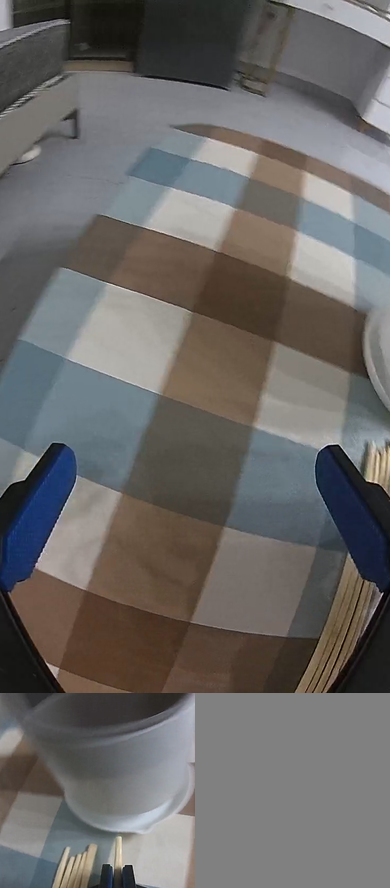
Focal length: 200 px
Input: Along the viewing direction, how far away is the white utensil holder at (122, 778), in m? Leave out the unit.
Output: 0.094
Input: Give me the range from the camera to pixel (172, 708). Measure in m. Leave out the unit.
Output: 0.068
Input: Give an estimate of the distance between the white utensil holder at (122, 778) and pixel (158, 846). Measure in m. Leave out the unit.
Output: 0.077
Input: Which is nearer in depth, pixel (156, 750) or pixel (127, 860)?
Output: pixel (156, 750)
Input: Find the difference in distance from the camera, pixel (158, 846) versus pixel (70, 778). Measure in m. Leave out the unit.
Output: 0.038
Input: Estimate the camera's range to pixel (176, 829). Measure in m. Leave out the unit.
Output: 0.146
